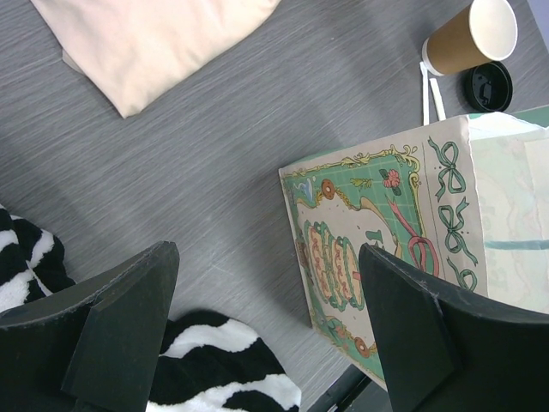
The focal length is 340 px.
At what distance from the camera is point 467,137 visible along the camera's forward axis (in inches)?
6.37

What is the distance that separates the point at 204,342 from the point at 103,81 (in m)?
0.276

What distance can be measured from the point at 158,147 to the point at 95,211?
0.092 metres

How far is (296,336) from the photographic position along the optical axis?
0.421 metres

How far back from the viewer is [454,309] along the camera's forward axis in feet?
0.245

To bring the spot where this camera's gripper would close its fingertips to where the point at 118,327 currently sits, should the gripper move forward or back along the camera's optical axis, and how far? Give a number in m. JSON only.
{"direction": "back", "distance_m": 0.057}

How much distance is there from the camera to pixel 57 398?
7.0 cm

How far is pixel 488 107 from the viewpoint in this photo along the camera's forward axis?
21.21 inches

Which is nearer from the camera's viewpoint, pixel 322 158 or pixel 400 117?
pixel 322 158

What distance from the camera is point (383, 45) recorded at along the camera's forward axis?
47.7cm

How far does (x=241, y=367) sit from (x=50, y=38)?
0.376m

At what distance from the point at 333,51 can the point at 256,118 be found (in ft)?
0.484

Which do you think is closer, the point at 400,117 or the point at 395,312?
the point at 395,312

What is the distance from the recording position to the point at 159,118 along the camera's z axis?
36.3 centimetres

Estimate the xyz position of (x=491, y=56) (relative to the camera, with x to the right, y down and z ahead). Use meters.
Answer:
(0.278, -0.194, 0.427)

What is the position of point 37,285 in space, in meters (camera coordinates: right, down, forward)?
(-0.167, 0.054, 0.233)

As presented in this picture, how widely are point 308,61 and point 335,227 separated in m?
0.241

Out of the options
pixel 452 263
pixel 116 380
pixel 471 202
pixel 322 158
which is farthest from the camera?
pixel 322 158

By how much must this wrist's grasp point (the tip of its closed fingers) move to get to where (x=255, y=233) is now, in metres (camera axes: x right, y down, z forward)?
(-0.021, 0.012, 0.253)

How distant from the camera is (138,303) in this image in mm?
105

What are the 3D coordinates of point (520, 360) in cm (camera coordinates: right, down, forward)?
(4.0, 2.5, 5.5)

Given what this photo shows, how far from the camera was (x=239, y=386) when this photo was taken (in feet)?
1.002

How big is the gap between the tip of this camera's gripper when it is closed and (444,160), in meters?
0.106

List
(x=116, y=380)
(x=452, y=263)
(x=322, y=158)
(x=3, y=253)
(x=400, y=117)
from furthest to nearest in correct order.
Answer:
(x=400, y=117), (x=322, y=158), (x=3, y=253), (x=452, y=263), (x=116, y=380)

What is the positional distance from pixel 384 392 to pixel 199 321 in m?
0.296

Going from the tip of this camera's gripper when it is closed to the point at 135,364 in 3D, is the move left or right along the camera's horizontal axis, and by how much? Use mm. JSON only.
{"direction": "left", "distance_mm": 40}
